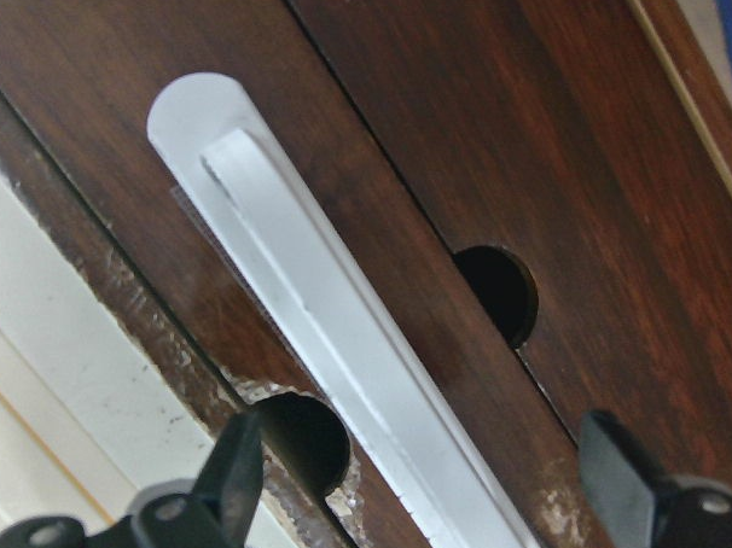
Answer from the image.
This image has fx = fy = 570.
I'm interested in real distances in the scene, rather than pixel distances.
est. distance point 112,520 to point 227,198	109 mm
more distant of point 227,198 / point 144,413	point 144,413
point 112,520 range from camera	175 mm
spatial distance point 17,74 to point 279,417	123 mm
point 411,404 → point 356,426 length	19 mm
